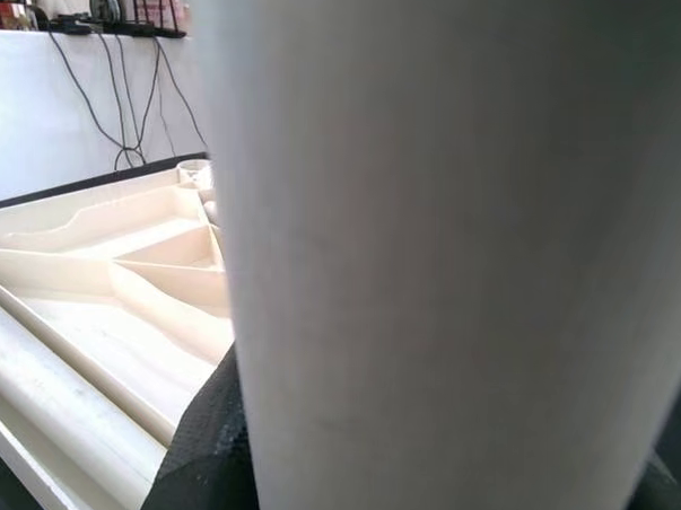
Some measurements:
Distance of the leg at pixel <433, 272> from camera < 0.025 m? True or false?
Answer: False
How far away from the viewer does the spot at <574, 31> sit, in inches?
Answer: 1.6 in
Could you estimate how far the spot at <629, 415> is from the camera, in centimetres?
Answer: 6.1 cm
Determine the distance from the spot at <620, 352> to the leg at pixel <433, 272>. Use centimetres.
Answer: 2.6 cm
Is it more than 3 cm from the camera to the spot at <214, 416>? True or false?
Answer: True
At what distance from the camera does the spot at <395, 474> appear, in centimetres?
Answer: 6.1 cm
